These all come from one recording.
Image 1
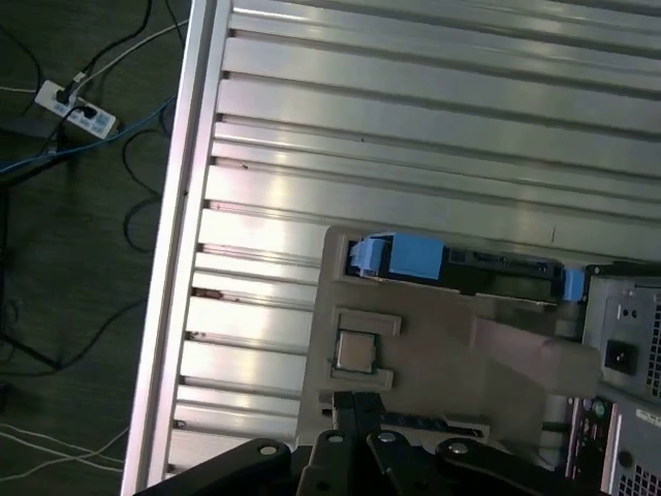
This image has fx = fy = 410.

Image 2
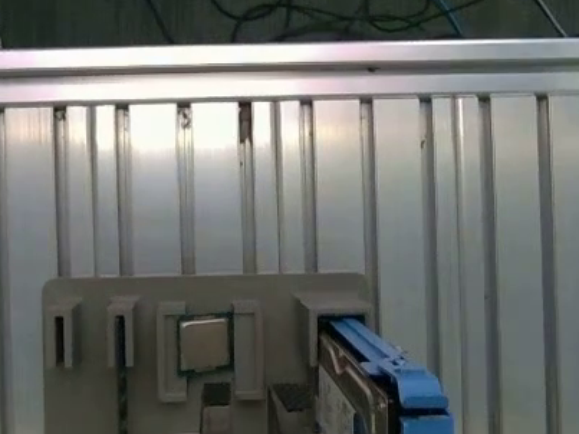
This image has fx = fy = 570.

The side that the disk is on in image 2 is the right.
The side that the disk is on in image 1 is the right.
